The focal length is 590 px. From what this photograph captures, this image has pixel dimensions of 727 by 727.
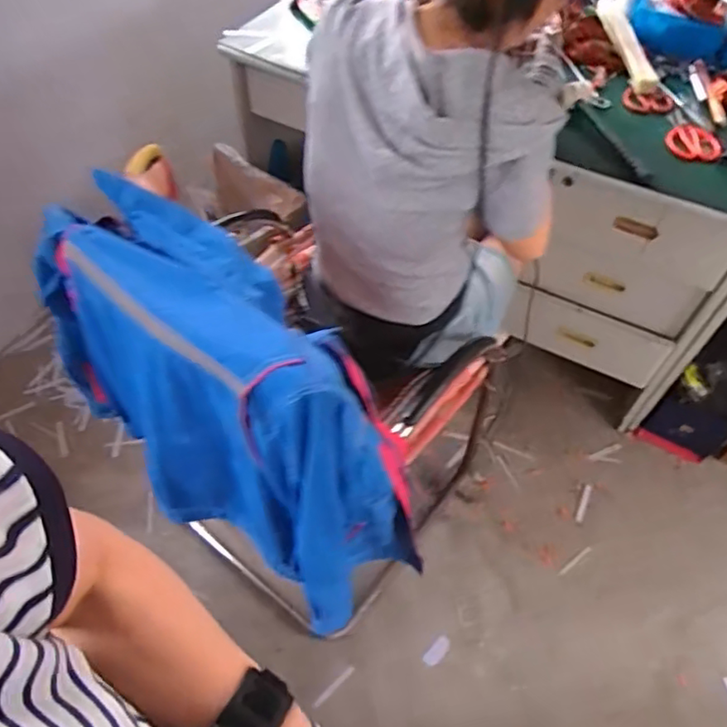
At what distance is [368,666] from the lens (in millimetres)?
1339

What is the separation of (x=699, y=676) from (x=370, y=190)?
1.336 m

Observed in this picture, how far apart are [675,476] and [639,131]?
3.113 ft

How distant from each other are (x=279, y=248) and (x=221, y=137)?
71.6 cm

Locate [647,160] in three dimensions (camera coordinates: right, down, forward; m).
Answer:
(0.592, -0.423, 1.229)

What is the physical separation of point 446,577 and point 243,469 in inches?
31.05

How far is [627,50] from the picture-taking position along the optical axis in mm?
1329

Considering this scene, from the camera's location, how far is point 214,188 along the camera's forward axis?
1.812 meters

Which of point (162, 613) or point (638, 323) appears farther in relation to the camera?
point (638, 323)

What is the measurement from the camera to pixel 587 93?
126.6 centimetres

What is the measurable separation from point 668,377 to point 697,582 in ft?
1.710

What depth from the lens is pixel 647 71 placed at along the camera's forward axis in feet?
4.320

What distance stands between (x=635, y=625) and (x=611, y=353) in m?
0.658

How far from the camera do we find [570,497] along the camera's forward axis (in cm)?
159.6

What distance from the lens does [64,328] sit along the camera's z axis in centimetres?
97.7

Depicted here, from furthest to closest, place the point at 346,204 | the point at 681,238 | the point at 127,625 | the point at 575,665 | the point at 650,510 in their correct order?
the point at 650,510 > the point at 575,665 > the point at 681,238 > the point at 346,204 > the point at 127,625

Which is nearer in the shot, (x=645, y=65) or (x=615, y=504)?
(x=645, y=65)

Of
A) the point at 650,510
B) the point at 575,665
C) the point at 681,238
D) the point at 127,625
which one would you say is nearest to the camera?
the point at 127,625

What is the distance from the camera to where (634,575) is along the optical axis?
58.11 inches

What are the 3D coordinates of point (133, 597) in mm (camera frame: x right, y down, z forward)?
(-142, 145, 365)

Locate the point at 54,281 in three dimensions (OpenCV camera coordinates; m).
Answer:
(-0.436, -0.115, 0.833)

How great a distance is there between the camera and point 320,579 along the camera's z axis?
83.2cm

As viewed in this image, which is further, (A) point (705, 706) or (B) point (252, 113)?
(B) point (252, 113)
